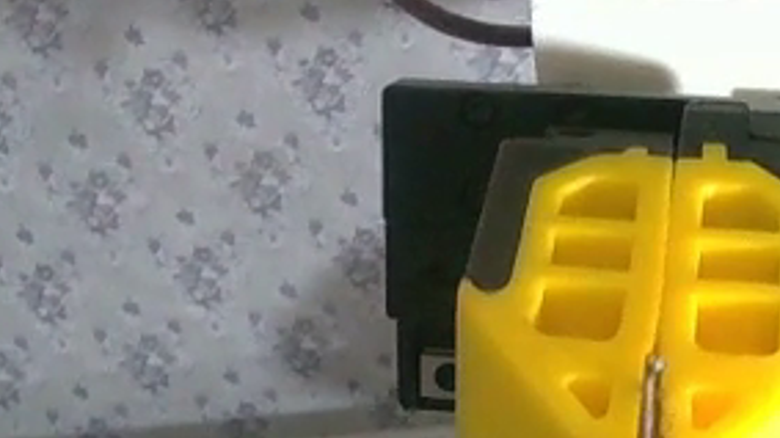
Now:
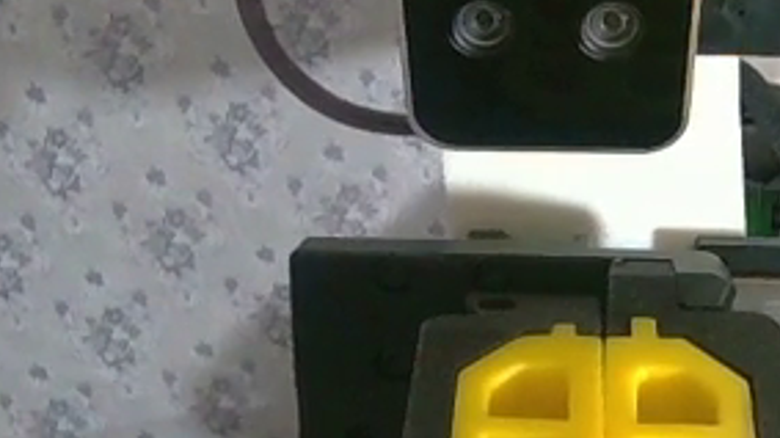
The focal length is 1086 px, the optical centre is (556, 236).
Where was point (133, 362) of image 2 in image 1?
[220, 300]
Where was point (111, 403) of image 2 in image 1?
[199, 340]
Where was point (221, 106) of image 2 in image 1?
[310, 50]
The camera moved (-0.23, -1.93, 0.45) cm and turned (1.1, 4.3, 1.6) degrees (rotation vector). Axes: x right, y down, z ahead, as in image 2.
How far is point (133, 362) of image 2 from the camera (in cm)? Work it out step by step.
Same point in image 1: (220, 300)
Lens distortion: small
Without the rotation = (220, 300) rotated by (-1.1, -4.3, -1.6) degrees = (130, 334)
Parallax in y = 334 − 362 = -28 px
Pixels from centre = 334 − 236 = 98 px
Depth = (focal length × move down − pixels from centre × move ahead) ÷ parallax = (1086 × (-1.93) − 98 × 0.45) ÷ (-28) = (-2095.98 − 44.1) ÷ (-28) = -2140.08 ÷ (-28) = 76.4 cm
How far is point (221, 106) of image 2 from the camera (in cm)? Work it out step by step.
Same point in image 1: (310, 50)
Lens distortion: small
Without the rotation = (310, 50) rotated by (-1.1, -4.3, -1.6) degrees = (219, 76)
Parallax in y = 76 − 106 = -30 px
Pixels from centre = 76 − 236 = -160 px
Depth = (focal length × move down − pixels from centre × move ahead) ÷ parallax = (1086 × (-1.93) − (-160) × 0.45) ÷ (-30) = (-2095.98 − (-72)) ÷ (-30) = -2023.98 ÷ (-30) = 67.5 cm
